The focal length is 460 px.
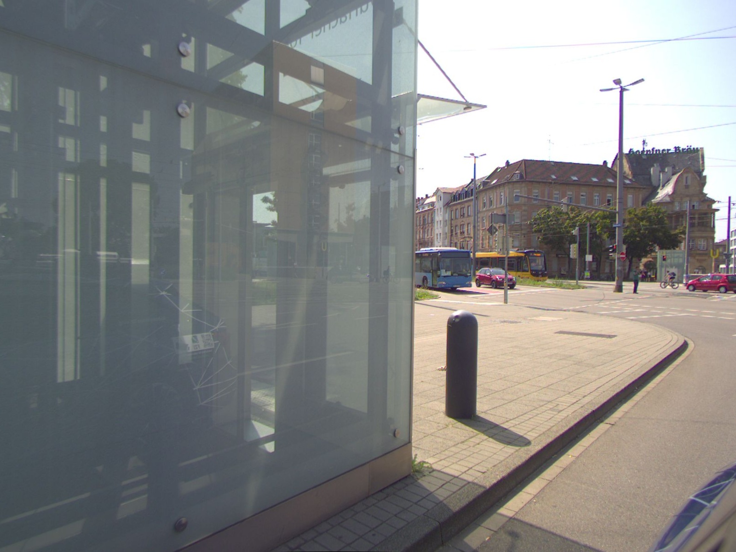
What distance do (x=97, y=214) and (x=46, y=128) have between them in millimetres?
316

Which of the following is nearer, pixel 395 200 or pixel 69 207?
pixel 69 207

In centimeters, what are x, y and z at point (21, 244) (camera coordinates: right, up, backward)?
(-115, 10, -145)

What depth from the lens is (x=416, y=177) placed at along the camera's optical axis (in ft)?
10.2

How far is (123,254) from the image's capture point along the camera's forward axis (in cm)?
171

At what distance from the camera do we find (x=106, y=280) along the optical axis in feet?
5.45

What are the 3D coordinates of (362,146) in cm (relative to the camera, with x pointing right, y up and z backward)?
(-4, 75, -275)

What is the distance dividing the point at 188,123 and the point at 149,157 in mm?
218

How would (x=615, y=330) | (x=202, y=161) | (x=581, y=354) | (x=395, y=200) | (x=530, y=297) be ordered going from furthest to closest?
(x=530, y=297) > (x=615, y=330) > (x=581, y=354) > (x=395, y=200) > (x=202, y=161)

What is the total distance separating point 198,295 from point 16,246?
68 centimetres

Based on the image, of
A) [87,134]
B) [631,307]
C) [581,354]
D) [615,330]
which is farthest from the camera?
[631,307]

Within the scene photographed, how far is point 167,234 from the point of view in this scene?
1838 mm

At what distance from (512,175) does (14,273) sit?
81.1 meters

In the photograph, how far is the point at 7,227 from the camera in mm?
1413

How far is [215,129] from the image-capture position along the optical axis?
1.97m

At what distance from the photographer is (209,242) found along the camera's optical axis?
2.00m

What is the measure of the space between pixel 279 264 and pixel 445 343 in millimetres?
7271

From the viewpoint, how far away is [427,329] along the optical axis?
37.3ft

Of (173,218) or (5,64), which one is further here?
(173,218)

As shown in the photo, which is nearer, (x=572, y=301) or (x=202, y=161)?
(x=202, y=161)

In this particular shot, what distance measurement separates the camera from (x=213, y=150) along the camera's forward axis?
1952mm

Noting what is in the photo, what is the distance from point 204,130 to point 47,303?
0.93 meters

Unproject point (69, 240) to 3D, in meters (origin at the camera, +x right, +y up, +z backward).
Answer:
(-1.07, 0.12, -1.56)
